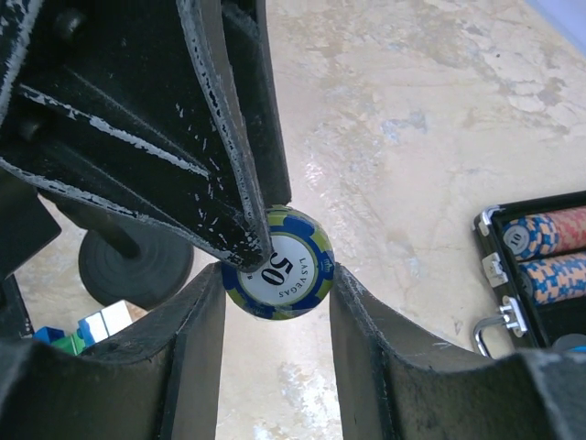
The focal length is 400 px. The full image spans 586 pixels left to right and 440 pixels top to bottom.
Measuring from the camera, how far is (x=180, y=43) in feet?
0.282

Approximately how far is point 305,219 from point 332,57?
411 millimetres

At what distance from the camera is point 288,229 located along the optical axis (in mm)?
134

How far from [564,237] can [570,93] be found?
0.737ft

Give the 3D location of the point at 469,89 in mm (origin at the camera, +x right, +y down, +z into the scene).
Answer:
(212, -157, 484)

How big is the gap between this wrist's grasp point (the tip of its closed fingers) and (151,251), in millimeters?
262

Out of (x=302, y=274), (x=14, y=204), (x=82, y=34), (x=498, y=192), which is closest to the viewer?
(x=82, y=34)

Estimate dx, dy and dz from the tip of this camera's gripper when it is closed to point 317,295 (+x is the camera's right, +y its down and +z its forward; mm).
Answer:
(14, -2, -12)

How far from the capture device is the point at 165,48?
8.7cm

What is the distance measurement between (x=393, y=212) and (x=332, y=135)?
4.35 inches

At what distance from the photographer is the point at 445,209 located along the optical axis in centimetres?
42.3

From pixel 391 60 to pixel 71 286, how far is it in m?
0.441

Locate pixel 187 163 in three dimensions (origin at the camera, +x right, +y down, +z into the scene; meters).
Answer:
(-0.027, -0.015, 0.103)

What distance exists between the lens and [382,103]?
47.0 cm

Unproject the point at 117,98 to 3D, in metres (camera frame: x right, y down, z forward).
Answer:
(-0.042, -0.029, 0.095)

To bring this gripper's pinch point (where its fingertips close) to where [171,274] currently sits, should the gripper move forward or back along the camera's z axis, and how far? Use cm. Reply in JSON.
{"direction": "forward", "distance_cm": 22.5}

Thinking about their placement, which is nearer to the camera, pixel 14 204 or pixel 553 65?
pixel 14 204

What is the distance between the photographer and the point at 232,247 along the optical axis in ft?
0.391

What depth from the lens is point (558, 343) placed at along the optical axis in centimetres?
36.1

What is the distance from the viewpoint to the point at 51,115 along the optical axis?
99 mm

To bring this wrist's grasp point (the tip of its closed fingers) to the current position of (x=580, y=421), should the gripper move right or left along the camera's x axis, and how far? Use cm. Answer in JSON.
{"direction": "right", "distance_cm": 2.9}

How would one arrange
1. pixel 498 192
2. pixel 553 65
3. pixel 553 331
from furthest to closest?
1. pixel 553 65
2. pixel 498 192
3. pixel 553 331

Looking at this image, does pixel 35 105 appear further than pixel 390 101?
No

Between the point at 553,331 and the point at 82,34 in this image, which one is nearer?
the point at 82,34

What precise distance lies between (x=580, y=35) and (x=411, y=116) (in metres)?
0.272

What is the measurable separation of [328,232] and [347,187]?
0.183ft

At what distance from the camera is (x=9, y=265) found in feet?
0.631
